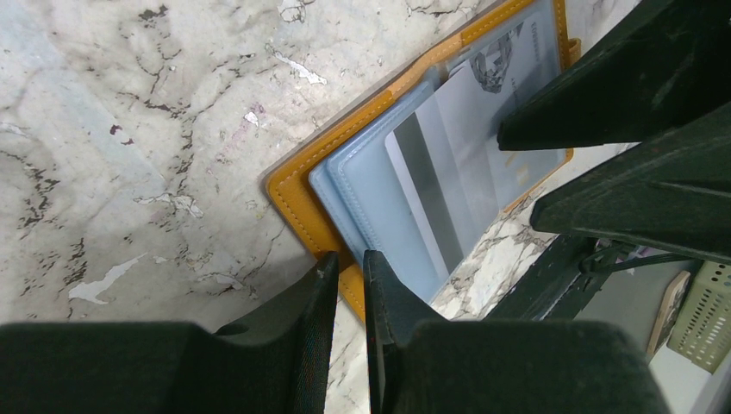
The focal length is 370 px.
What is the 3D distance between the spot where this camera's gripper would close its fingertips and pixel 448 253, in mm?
57

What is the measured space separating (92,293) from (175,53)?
71mm

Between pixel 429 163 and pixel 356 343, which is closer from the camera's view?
pixel 429 163

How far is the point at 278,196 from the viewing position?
128mm

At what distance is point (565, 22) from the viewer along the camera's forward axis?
0.642 feet

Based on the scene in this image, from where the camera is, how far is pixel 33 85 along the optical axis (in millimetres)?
85

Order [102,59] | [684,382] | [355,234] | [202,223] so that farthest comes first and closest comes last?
[684,382] → [355,234] → [202,223] → [102,59]

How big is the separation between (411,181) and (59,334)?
0.130 metres

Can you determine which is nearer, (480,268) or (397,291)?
(397,291)

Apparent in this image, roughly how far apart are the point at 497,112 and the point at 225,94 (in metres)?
0.122

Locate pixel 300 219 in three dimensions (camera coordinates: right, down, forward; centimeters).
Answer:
(-2.5, 0.3, 13.5)

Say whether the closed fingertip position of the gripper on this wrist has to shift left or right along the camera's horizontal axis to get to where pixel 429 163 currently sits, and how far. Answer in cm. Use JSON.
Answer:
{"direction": "right", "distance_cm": 3.3}

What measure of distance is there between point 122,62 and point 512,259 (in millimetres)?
234

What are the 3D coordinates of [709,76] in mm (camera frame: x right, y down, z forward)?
(136, -54, 148)

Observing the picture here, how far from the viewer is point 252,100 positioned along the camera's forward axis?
0.115 m

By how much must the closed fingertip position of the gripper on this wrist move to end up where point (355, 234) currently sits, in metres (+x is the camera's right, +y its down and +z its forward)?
(0.002, -0.010, -0.004)

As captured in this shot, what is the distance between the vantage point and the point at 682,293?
2.039ft

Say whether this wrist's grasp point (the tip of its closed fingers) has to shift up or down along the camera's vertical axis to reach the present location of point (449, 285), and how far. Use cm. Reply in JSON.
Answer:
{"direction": "down", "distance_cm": 2.4}

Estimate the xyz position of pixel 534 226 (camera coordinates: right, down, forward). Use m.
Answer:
(0.057, 0.005, 0.129)

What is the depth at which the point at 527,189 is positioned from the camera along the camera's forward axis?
21.4 centimetres

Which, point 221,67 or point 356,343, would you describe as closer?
point 221,67

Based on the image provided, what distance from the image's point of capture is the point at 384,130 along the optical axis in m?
0.138

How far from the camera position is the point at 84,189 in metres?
0.096

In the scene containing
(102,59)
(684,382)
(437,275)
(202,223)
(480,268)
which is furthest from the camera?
(684,382)

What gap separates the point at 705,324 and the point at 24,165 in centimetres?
92.8

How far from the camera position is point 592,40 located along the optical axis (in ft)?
0.738

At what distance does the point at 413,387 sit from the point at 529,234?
240 millimetres
